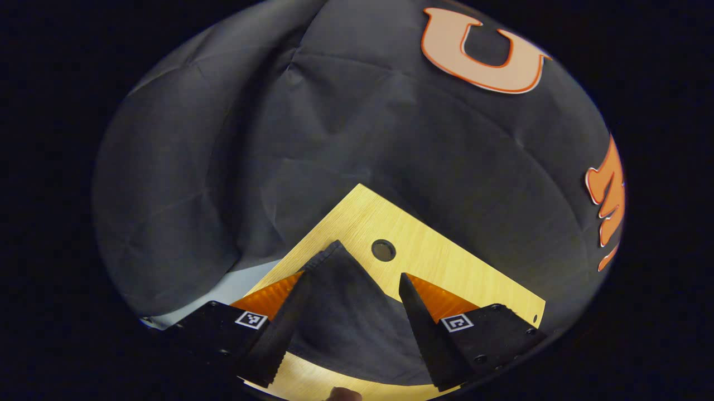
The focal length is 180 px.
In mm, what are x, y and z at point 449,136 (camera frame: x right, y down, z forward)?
(168, -141, 271)

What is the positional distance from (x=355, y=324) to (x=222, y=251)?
0.662 metres

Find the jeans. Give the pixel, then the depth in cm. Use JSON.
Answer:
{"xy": [346, 312], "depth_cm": 24.3}

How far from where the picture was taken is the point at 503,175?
24.3 cm

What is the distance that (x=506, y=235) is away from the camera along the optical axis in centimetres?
30.4

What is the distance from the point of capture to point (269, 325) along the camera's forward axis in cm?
6.4

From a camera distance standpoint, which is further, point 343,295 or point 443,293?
point 343,295

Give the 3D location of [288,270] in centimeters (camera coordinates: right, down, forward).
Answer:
(-11.6, 12.6, 26.8)

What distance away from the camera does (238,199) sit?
0.507 metres

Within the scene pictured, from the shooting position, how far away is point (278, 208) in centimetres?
61.0

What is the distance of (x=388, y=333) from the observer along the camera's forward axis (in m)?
0.229

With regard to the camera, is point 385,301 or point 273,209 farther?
point 273,209

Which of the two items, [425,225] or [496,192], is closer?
[496,192]

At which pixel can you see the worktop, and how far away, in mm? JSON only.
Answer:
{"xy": [446, 262], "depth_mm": 379}

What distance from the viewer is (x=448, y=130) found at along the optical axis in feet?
0.867

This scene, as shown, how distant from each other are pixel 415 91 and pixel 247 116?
395mm

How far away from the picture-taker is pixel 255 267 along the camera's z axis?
2.668 ft

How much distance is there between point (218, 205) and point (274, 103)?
0.391 m

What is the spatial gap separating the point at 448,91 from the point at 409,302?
1.120 ft
